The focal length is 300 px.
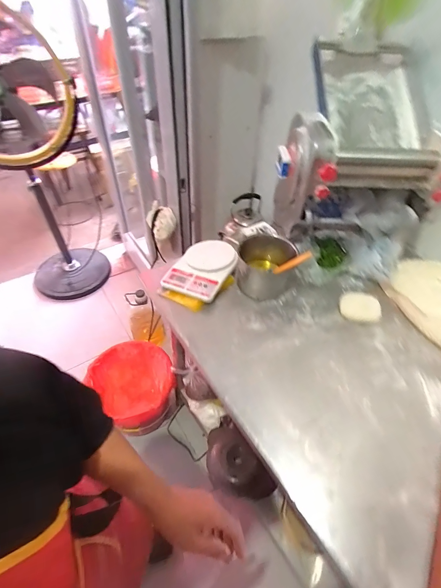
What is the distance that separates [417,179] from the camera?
71.2cm

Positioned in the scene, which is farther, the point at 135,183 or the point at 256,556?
the point at 135,183

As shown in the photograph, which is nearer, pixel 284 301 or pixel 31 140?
pixel 284 301

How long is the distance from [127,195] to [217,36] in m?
1.67

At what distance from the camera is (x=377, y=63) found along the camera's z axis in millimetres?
819

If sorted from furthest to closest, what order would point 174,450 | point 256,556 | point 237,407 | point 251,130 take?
point 251,130 > point 174,450 > point 256,556 > point 237,407

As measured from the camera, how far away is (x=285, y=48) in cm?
116.3

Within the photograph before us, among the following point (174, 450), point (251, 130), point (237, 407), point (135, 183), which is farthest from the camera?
point (135, 183)

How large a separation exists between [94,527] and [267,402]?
35.3 cm

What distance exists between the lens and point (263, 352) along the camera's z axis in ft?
2.29

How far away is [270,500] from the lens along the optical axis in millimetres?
1006

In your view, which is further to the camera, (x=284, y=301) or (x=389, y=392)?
(x=284, y=301)

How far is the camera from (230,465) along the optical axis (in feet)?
3.20

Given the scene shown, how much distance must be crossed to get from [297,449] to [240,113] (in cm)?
130.5

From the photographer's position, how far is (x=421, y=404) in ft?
2.02

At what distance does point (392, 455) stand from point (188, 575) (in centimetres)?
89.2

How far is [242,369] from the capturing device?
676 mm

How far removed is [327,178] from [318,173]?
0.03 meters

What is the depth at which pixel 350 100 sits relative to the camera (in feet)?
2.54

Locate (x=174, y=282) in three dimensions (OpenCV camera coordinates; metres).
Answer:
(-0.120, -0.030, 0.796)

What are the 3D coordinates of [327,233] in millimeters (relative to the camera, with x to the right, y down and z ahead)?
(293, -165, 831)

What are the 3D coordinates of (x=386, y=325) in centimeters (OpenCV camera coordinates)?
(41.2, 7.9, 75.1)

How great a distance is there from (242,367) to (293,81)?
4.116 ft
